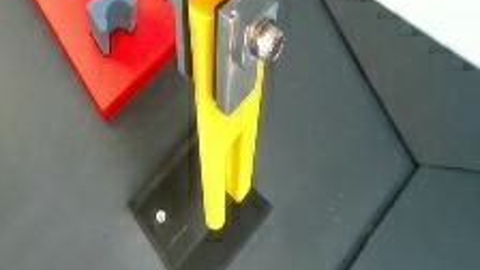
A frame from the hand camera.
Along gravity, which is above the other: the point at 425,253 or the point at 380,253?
point at 425,253
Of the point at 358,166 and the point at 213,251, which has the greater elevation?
point at 213,251
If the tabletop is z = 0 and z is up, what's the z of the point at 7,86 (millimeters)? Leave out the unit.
0
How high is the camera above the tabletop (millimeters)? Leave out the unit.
387
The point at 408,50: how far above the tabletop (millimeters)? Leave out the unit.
49
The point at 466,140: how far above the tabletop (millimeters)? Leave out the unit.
55
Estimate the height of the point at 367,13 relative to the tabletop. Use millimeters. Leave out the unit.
34
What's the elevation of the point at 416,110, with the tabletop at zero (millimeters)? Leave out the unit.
31
